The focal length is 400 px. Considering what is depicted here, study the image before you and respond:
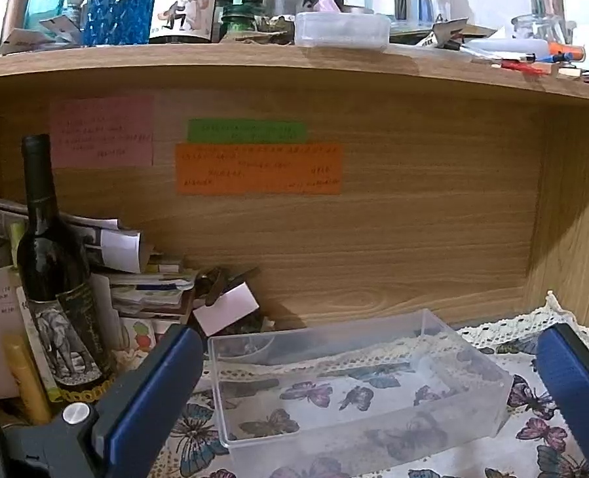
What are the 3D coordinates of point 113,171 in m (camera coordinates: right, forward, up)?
(-0.231, 0.466, 0.079)

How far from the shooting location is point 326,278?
0.54 metres

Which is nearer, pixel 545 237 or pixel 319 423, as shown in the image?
pixel 319 423

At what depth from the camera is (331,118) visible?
481 mm

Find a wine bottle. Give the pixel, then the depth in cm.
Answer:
(56, 288), 30.4 cm

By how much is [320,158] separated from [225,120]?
4.97 inches

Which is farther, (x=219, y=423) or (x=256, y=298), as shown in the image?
(x=256, y=298)

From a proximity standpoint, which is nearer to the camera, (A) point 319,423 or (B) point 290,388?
(A) point 319,423

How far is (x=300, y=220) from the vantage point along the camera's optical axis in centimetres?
51.5

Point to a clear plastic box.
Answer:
(358, 399)

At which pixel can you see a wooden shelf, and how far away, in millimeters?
(272, 65), 255 millimeters

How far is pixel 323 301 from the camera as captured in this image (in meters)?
0.55

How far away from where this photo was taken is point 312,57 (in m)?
0.25

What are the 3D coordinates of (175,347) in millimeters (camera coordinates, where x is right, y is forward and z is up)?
(-32, 101, -28)

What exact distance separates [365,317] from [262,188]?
23.3cm

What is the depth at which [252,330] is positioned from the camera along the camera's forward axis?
48.2cm

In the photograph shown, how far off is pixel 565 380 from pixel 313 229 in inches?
17.53

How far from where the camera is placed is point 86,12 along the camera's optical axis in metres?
0.26

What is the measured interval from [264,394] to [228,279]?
0.14 m

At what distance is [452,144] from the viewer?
0.51 metres
